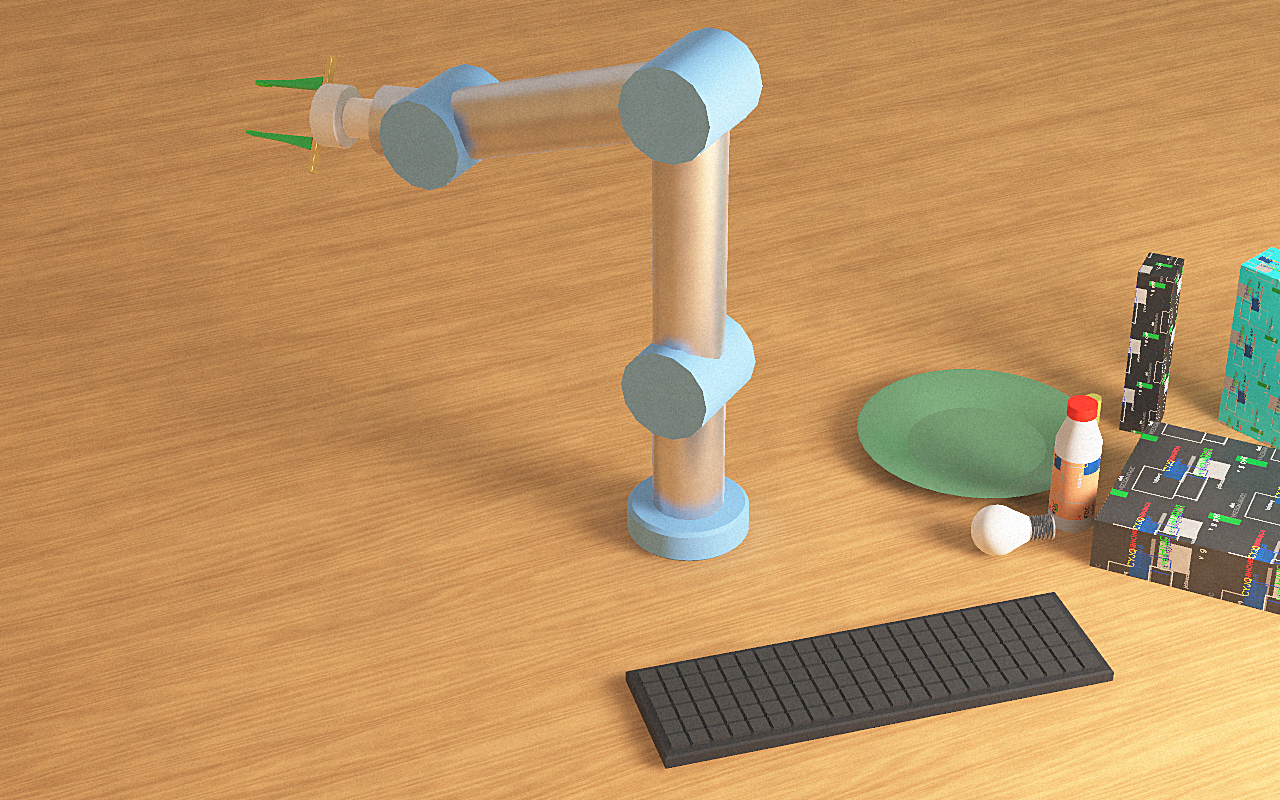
1. In this picture, how far from the camera is the plate located at (966,432), in feet? Digits only.
8.3
2. What distance is there between the spot at pixel (756,655) and the box located at (1151,341), in feet? Digits only.
2.0
3. Estimate how far from the lens the box located at (1151,341) is. [feet] Digits only.
8.1
4. What's the camera's distance to the bottle located at (1076,466), in feet? Digits only.
7.6
